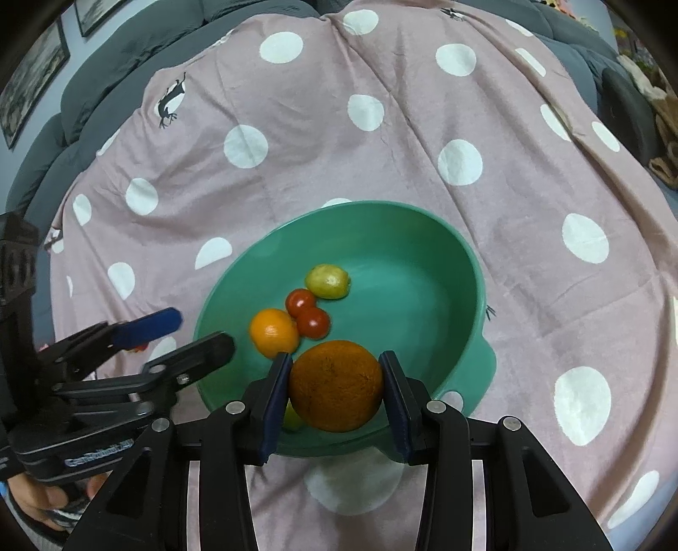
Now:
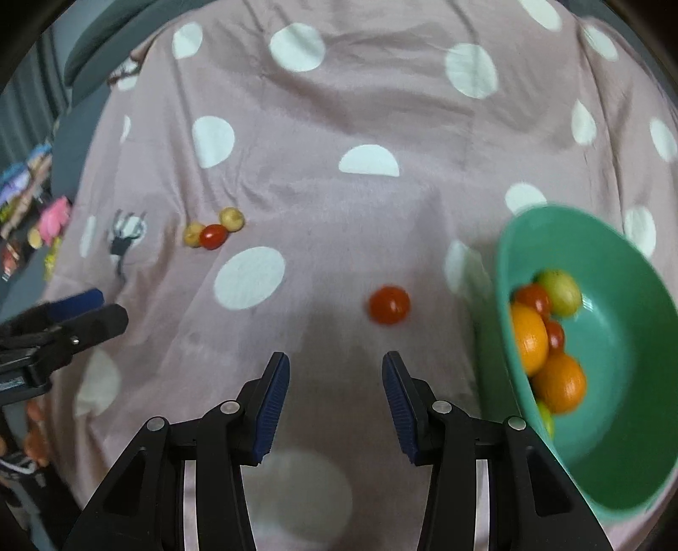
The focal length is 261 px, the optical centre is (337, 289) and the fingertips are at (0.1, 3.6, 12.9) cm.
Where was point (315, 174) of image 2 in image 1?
[183, 278]
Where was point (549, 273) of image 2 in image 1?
[314, 271]
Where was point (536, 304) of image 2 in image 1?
[297, 303]
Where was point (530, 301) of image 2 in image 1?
[293, 303]
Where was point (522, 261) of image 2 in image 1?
[289, 275]
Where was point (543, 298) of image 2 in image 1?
[304, 294]
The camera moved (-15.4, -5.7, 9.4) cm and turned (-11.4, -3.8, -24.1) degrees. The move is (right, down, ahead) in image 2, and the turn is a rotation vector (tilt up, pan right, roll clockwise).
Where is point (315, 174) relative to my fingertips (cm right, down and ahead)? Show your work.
Same point in image 1: (183, 278)
Lens distortion: too large to triangulate
Depth by eye ≈ 26.1 cm
Right of the camera ≈ -2.4 cm
Down from the camera ≈ -12.4 cm
Offset = (right, down, depth) − fingertips = (-2.4, -12.4, 26.1) − (0.1, 3.6, 12.9) = (-2.5, -16.0, 13.2) cm
Would the fingertips close on that exact spot? no
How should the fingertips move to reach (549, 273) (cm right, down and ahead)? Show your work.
Same point in image 1: (314, 271)
Lens distortion: too large to triangulate
Depth by eye ≈ 15.7 cm
Right of the camera ≈ 16.9 cm
Down from the camera ≈ -1.3 cm
Offset = (right, down, depth) − fingertips = (16.9, -1.3, 15.7) − (0.1, 3.6, 12.9) = (16.8, -4.9, 2.8) cm
Would the fingertips close on that exact spot? no
